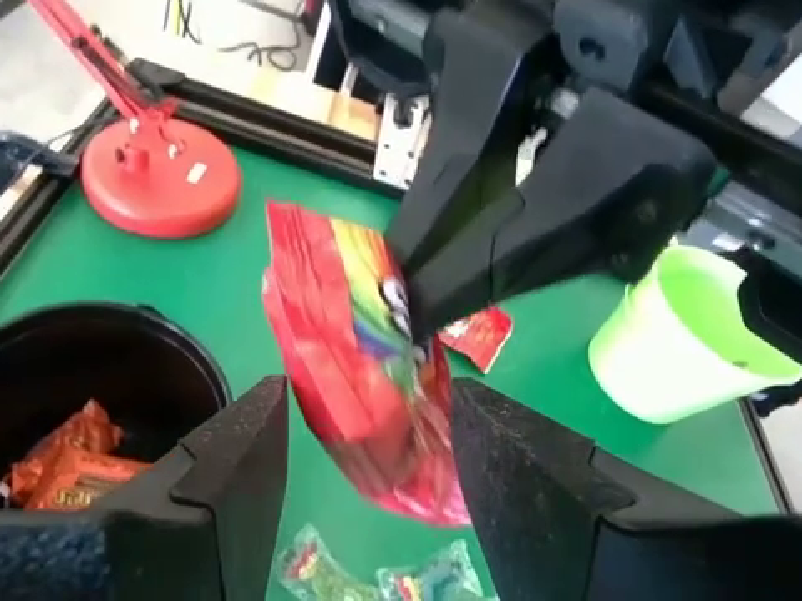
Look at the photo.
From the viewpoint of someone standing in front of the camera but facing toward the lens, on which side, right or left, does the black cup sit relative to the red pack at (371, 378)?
right
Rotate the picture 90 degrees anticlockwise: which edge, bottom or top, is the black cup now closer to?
bottom
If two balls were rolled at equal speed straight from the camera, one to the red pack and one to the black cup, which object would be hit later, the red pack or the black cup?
the black cup
